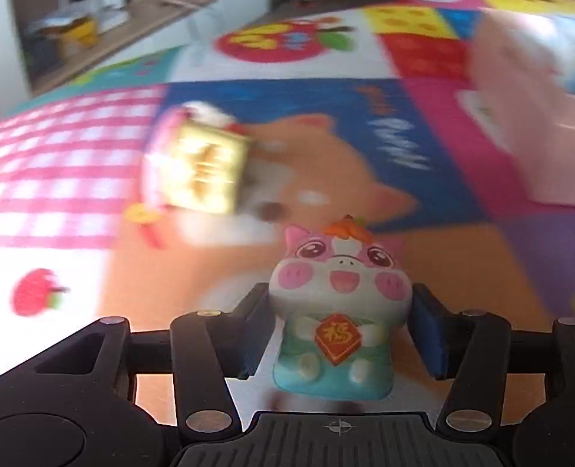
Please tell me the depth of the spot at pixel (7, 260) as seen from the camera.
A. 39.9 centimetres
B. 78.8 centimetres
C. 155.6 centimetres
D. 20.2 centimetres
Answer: D
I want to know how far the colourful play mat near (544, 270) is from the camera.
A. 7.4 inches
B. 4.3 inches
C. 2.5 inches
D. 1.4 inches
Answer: A
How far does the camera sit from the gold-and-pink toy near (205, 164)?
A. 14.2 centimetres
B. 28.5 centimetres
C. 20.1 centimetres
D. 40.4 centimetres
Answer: C
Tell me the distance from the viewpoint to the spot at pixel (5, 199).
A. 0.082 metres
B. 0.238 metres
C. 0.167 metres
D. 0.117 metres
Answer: B
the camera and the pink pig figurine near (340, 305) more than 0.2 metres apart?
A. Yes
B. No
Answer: B
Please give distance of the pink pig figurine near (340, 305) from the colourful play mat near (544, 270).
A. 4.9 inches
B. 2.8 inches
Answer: A
